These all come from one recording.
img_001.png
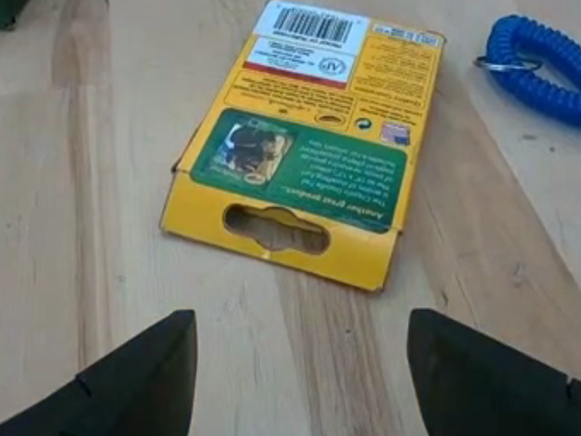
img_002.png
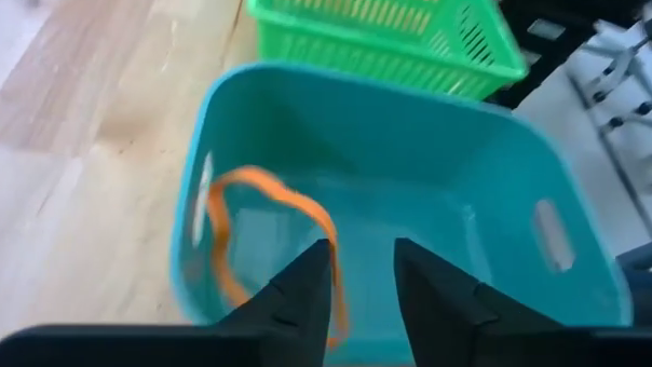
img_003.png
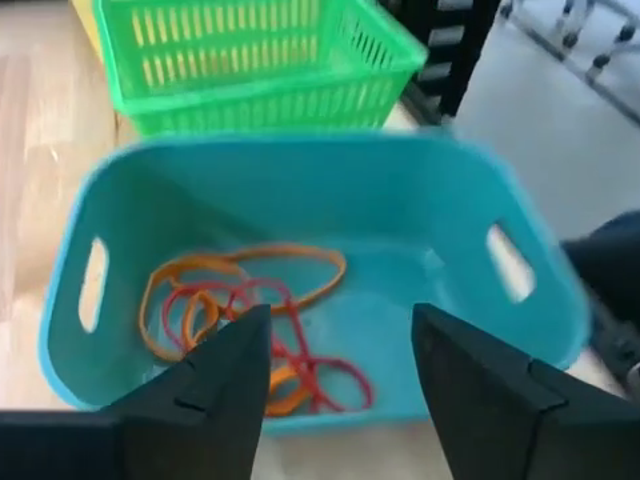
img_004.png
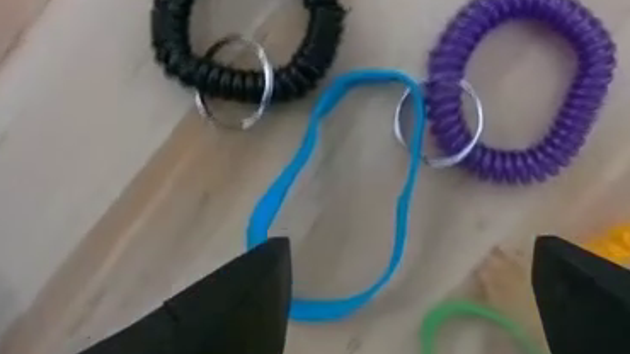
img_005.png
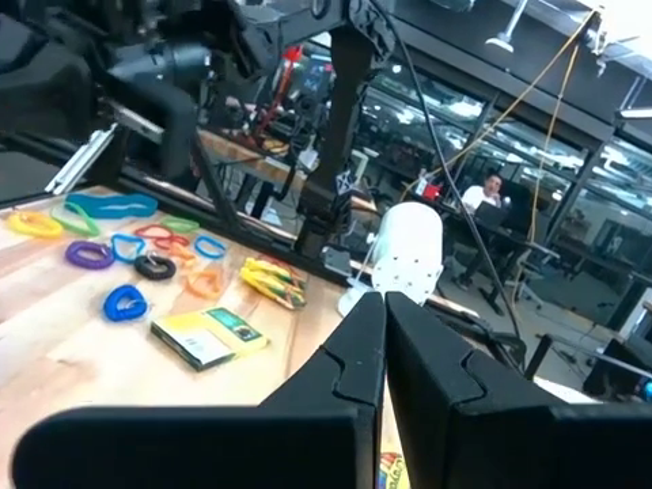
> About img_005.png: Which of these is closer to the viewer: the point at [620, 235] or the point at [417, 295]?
the point at [417, 295]
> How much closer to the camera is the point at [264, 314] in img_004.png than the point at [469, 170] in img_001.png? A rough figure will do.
0.10 meters
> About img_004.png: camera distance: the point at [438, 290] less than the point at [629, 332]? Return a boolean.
false
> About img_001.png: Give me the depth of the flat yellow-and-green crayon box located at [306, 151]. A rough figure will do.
about 0.18 meters
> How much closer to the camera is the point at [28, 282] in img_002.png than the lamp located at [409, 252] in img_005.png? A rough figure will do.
0.50 meters
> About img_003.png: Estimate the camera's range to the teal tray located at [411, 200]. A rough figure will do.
about 0.18 meters
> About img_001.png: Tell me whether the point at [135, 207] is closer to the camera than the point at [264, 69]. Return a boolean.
true
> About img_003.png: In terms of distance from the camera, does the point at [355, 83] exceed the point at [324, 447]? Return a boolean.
true
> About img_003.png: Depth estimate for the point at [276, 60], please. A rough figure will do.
about 0.29 meters
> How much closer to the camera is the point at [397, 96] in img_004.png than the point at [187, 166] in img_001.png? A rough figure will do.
0.02 meters
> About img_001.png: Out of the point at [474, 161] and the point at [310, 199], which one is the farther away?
the point at [474, 161]
